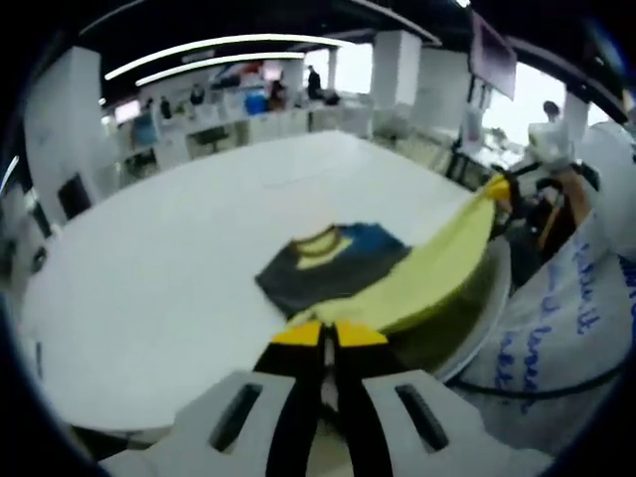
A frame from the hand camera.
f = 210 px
Of the surface at (186, 303) and the surface at (283, 224), the shallower in depth is the surface at (186, 303).
Between the surface at (262, 130) and the surface at (302, 334), the object deeper in the scene is the surface at (262, 130).
A straight line from the surface at (283, 224) to the surface at (416, 101) would be 5332 mm long.
In terms of distance to the camera, between the surface at (416, 101) and the surface at (341, 114) the larger belongs to the surface at (416, 101).
As the crow flies, the surface at (302, 334) to the surface at (341, 114) is 3064 mm.
From where the picture was taken, the surface at (178, 306) is about 347 mm away.
